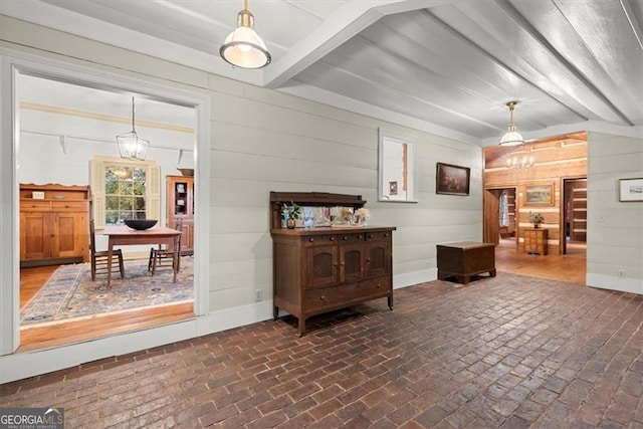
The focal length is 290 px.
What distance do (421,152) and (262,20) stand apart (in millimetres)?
3576

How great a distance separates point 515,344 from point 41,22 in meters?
4.85

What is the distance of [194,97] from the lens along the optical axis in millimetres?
2932

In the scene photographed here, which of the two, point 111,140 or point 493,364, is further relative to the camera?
point 111,140

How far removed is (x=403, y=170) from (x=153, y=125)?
568 cm

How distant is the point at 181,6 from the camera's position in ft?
7.45

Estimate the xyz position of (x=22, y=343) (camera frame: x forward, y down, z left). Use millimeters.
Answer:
(2365, 1036, 2407)

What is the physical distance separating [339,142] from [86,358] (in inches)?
137

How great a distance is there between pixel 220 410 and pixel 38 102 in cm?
664

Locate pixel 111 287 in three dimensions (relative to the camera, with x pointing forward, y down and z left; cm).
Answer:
(419, 105, 300)

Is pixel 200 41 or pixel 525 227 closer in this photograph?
pixel 200 41

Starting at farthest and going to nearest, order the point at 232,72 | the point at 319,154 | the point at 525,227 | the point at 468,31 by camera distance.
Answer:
the point at 525,227
the point at 319,154
the point at 232,72
the point at 468,31

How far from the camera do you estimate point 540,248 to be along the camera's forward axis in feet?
27.7

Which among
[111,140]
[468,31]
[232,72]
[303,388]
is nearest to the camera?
[303,388]

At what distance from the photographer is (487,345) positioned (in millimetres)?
2742

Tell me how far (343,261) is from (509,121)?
4085 mm

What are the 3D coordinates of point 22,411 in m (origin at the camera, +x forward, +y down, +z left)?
(1.83, 1.23, 1.86)

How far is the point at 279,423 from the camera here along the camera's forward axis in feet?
5.69

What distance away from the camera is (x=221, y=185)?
10.1ft

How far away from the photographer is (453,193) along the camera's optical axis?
5.72 meters

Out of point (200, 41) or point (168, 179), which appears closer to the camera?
point (200, 41)

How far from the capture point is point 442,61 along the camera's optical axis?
3.04 metres

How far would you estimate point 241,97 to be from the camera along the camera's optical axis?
3215 mm
